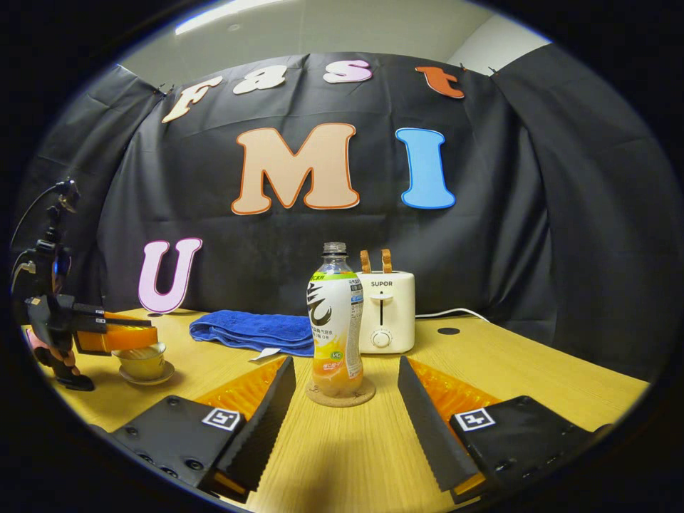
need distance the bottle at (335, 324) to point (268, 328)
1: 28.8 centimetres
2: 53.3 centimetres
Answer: 1
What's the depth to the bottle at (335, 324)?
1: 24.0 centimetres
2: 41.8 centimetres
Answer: 1
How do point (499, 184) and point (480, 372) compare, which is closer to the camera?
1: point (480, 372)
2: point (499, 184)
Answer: 1
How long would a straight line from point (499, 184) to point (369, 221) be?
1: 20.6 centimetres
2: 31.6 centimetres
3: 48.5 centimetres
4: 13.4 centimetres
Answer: 3
